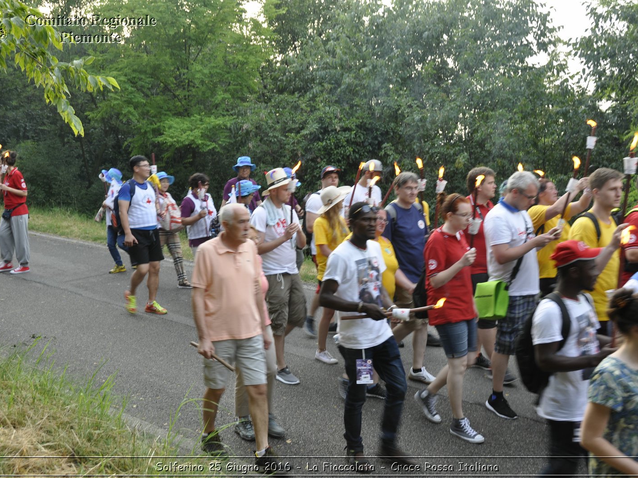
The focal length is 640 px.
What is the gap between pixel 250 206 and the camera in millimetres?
8075

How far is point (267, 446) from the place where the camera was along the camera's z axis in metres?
4.13

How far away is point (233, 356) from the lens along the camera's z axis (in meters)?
4.28

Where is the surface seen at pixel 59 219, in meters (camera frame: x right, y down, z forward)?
(-6.89, -0.51, 17.02)

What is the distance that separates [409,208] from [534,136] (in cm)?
910

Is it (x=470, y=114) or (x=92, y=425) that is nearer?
(x=92, y=425)

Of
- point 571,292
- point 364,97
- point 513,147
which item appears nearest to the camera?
point 571,292

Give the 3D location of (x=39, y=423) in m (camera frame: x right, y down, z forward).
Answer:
(-1.73, 1.15, 3.98)

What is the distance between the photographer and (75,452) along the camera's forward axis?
380 centimetres

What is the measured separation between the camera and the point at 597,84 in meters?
13.5

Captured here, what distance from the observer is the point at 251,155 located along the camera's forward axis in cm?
1889

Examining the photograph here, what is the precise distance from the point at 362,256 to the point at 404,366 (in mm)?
2210

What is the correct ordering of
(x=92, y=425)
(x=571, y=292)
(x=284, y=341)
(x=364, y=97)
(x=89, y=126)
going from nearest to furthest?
(x=571, y=292) < (x=92, y=425) < (x=284, y=341) < (x=364, y=97) < (x=89, y=126)

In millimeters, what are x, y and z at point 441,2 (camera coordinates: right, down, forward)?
(3157, -6113, 16427)

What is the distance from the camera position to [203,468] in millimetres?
3781

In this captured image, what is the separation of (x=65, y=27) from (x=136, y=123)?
4.31m

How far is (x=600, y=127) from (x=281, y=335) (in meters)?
10.7

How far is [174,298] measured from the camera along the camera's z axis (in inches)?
349

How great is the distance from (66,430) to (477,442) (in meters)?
2.77

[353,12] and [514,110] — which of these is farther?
[353,12]

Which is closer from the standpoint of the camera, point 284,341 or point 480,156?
point 284,341

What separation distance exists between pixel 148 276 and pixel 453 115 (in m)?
9.34

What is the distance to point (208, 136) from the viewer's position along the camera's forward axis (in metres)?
19.6
